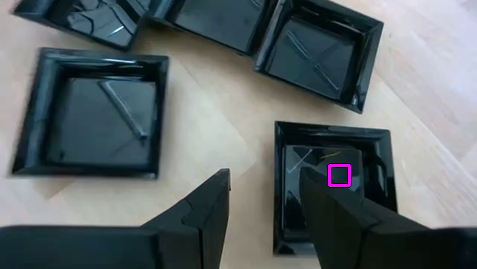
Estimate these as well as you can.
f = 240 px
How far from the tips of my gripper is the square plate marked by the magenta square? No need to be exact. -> Approx. 4 cm
